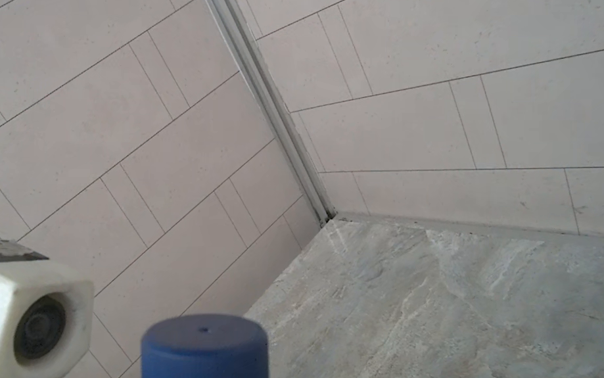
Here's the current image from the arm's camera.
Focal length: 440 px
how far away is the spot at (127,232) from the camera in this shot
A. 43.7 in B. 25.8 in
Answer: B
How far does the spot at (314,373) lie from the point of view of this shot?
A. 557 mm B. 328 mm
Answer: A
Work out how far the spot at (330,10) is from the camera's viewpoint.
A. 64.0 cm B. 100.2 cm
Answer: A
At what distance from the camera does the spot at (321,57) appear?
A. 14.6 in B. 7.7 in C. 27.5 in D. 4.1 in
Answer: C
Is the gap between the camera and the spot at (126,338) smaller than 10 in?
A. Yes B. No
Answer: B
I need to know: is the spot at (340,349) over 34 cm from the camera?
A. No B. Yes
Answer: B
